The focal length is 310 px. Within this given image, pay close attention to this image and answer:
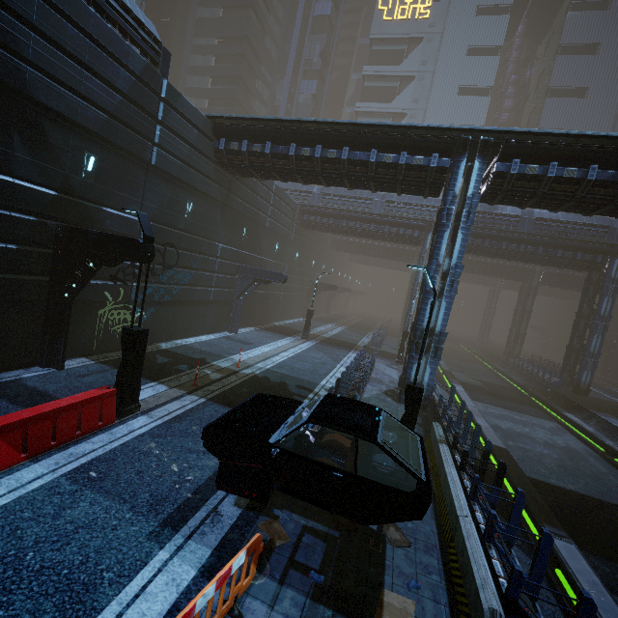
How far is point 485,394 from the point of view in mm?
23641

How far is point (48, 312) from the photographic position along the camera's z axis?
34.3 feet

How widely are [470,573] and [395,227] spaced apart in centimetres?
2728

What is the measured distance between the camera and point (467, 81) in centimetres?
4888

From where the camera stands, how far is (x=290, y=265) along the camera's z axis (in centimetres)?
3272

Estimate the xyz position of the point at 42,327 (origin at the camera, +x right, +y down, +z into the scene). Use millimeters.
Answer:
(-9269, 656, 10766)

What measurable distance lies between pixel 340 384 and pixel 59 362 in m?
10.3

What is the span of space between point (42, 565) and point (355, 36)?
90.5 metres

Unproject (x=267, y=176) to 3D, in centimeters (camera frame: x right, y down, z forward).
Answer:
(-237, -765, 1781)

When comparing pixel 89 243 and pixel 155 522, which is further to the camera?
pixel 89 243

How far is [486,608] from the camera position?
4.16m

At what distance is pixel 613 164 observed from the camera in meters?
11.8

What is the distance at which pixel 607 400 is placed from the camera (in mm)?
25281

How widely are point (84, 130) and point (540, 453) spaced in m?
23.1

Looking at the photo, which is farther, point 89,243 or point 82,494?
point 89,243

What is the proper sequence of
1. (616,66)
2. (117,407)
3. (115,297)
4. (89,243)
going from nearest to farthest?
(117,407), (89,243), (115,297), (616,66)

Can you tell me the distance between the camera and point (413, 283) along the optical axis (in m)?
28.2

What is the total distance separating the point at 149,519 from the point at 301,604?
2.95 meters

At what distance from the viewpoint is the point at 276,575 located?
4938 millimetres

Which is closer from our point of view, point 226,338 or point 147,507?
point 147,507

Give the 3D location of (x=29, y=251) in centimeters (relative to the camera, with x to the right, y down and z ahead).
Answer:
(-879, -181, 971)

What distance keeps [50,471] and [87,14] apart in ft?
43.6

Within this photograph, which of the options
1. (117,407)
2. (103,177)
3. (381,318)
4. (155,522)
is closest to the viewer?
(155,522)
